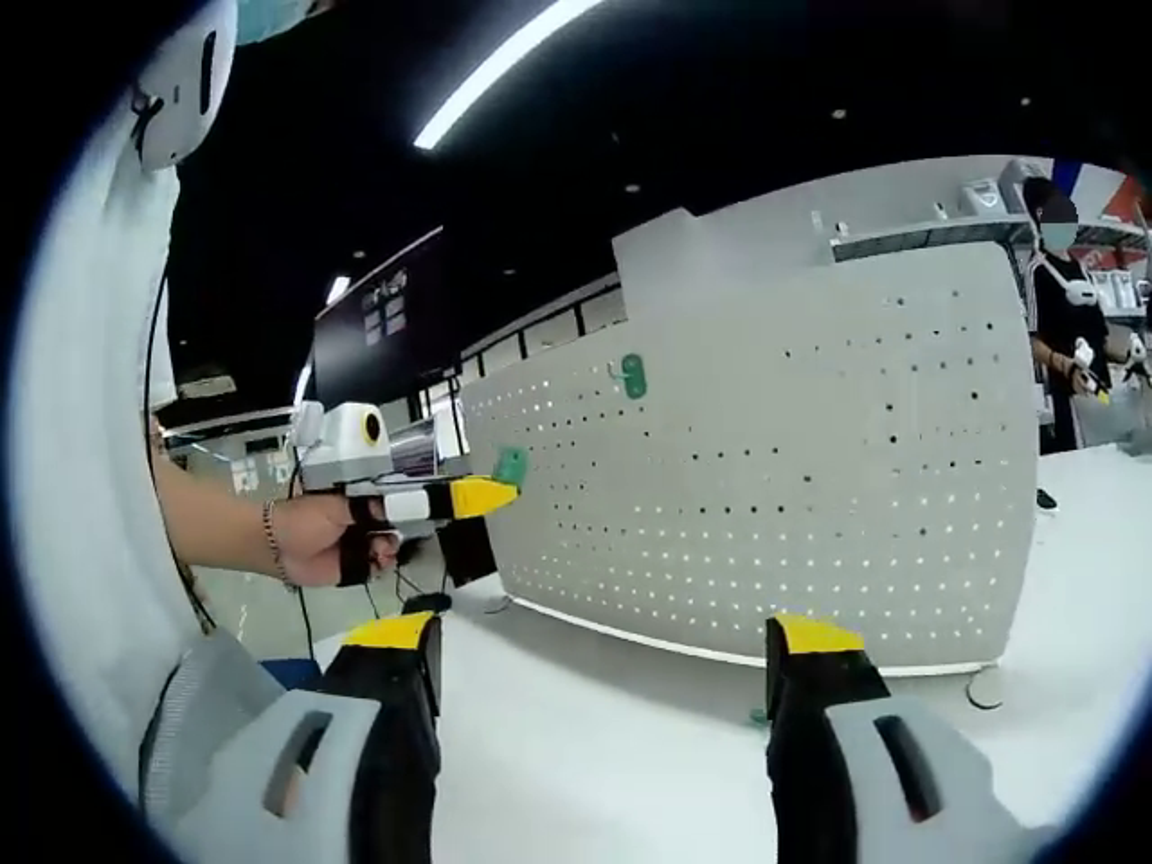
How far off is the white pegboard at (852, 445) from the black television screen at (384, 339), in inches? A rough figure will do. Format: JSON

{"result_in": 36}

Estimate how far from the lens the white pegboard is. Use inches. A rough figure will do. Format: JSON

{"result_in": 10}

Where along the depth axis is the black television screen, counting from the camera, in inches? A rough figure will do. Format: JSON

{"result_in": 31}

